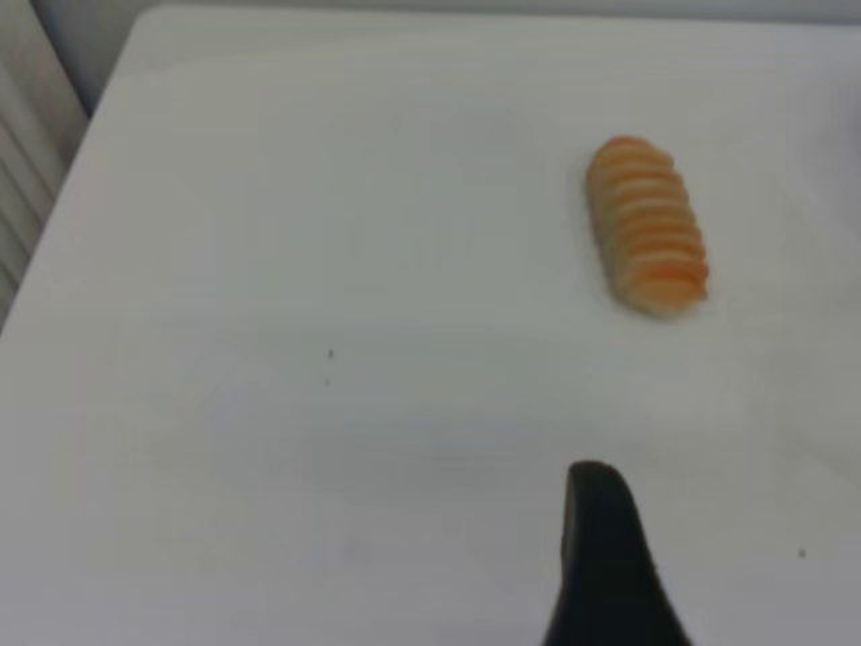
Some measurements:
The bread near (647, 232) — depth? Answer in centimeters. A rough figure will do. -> 54 centimeters, roughly.
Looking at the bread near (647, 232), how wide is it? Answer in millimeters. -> 66 millimeters or so.
